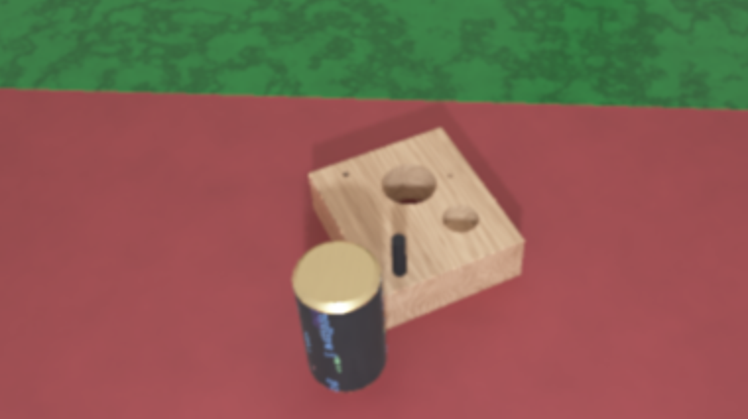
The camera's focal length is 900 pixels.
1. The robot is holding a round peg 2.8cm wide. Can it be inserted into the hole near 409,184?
yes
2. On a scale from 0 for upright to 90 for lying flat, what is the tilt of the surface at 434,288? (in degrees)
1°
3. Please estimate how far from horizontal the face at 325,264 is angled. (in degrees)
0°
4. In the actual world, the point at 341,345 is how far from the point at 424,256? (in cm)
12.5cm
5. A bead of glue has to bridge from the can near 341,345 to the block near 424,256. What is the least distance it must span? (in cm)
0.7cm
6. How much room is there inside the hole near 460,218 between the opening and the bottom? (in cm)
2.1cm
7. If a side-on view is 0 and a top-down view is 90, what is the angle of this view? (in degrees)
49°
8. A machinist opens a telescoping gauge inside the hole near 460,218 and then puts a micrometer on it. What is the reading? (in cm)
3.3cm
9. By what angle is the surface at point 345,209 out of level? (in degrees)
1°
